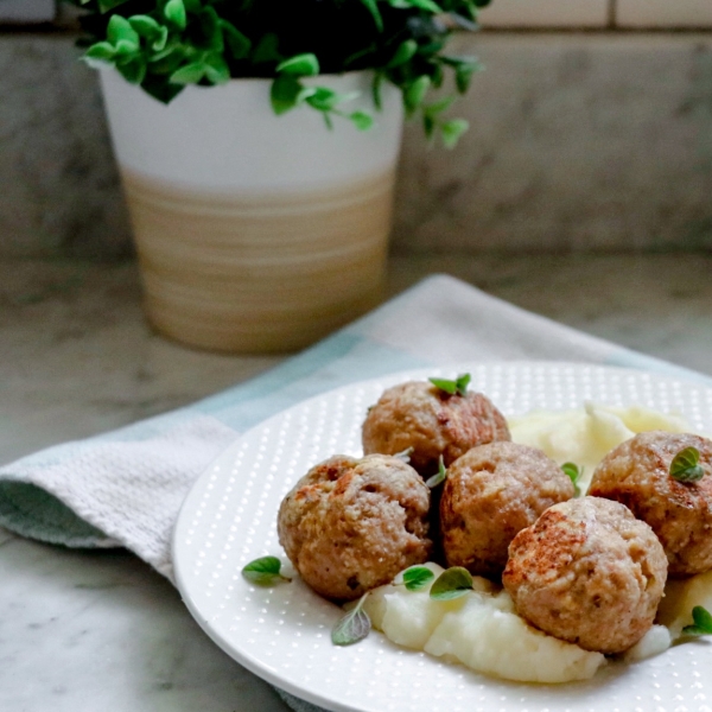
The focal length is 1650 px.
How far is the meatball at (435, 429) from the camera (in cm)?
46.5
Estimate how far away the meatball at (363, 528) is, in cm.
42.9
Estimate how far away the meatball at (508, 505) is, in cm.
43.3
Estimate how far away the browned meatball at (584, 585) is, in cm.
40.2
